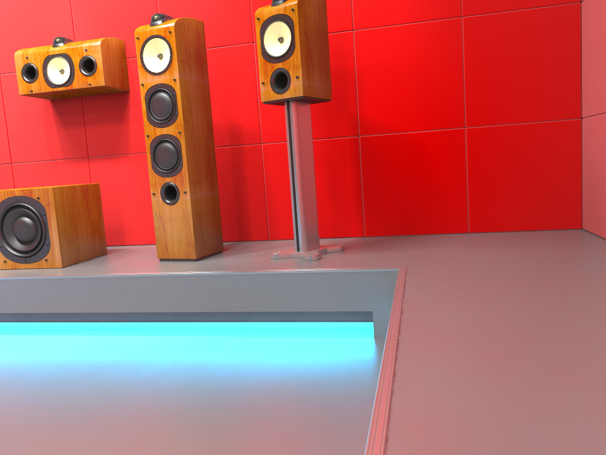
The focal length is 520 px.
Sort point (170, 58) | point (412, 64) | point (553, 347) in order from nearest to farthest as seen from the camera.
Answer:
1. point (553, 347)
2. point (170, 58)
3. point (412, 64)

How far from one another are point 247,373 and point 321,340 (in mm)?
351

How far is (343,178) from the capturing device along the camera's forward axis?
2616mm

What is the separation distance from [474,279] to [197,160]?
1.27 meters

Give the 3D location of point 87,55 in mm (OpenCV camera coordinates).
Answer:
(-1054, -840, 2572)

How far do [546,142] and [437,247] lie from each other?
0.76 metres

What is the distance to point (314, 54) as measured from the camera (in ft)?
6.85

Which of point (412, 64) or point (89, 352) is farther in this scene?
point (412, 64)

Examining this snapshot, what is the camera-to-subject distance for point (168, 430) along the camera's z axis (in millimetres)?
1305

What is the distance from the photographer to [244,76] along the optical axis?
2.66 m

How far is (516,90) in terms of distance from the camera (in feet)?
7.85

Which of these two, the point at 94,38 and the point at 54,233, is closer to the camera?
the point at 54,233

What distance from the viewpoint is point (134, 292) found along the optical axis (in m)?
2.06

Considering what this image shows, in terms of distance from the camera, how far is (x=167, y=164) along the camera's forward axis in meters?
2.23

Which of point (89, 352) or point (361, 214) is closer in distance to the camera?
point (89, 352)

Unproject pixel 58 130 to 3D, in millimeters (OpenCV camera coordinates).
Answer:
(-1359, -542, 2922)

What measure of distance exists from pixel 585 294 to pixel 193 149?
157cm

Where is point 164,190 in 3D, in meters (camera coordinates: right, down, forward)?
(-0.60, -0.16, 2.27)

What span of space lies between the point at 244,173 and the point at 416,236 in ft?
3.06

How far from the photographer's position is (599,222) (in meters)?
2.18

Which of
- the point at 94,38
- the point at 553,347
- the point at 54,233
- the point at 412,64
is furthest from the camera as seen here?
the point at 94,38

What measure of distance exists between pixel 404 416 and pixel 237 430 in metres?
0.63

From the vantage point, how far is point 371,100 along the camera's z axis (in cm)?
254
